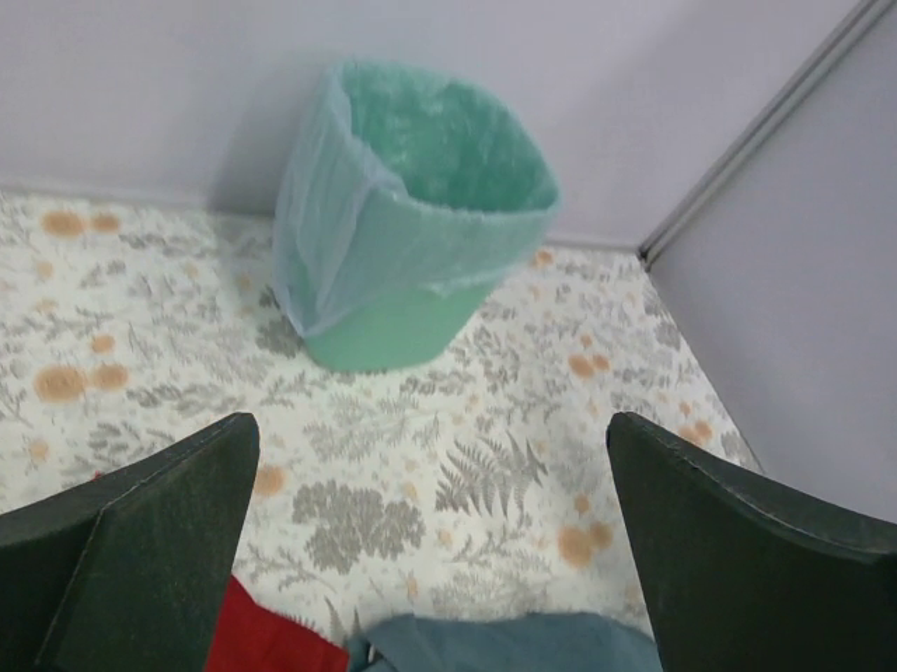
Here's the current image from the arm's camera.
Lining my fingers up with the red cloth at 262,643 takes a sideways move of 13.9 cm to the left.
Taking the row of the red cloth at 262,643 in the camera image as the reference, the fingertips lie above it.
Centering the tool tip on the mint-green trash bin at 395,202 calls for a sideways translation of 3.7 cm to the left.
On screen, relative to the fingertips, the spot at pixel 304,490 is lower.
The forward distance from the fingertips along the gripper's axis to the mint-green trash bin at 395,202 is 30.1 cm.
